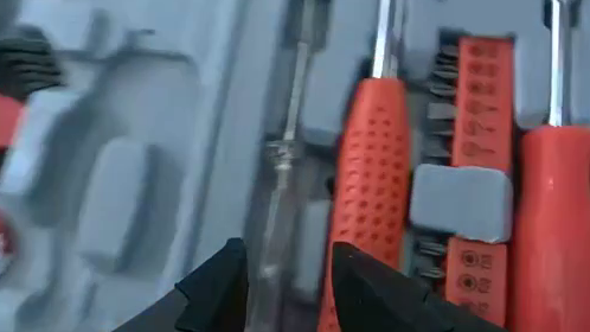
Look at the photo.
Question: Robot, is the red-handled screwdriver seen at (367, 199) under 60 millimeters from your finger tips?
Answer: Yes.

